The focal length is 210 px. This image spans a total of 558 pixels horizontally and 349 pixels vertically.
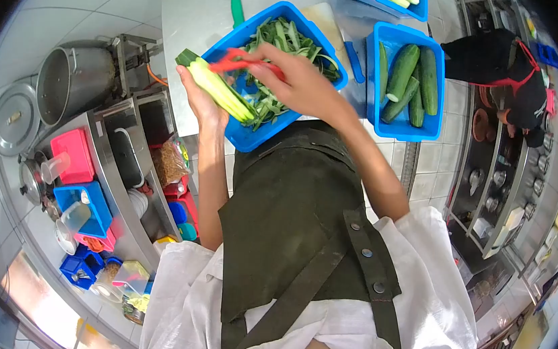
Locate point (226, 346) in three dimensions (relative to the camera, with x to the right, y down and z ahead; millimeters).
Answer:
(-53, 170, 148)

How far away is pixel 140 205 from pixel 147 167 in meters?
0.216

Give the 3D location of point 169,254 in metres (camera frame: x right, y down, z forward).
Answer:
(-0.199, 0.140, 0.315)

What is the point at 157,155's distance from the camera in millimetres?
1141

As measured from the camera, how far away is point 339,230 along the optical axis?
0.292 metres

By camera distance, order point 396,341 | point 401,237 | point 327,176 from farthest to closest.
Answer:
point 327,176, point 401,237, point 396,341

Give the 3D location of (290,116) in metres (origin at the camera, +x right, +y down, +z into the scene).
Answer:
(0.027, -0.130, 0.450)

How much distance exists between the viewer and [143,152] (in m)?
0.841

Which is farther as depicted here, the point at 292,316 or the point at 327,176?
the point at 327,176

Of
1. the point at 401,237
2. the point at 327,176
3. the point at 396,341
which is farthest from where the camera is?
the point at 327,176

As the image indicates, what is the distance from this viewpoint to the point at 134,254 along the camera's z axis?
0.903 meters

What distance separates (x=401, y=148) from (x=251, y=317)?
1.766m

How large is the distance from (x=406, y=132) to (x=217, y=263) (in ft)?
1.921

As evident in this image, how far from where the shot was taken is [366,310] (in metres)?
0.159

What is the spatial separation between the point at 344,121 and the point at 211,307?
28.9 cm

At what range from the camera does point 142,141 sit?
864 mm

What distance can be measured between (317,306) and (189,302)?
0.142 metres

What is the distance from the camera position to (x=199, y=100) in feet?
0.999

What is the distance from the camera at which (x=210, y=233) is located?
39.6cm

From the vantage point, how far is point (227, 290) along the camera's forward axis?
0.205 m

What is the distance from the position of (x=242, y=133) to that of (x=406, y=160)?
1.865 metres
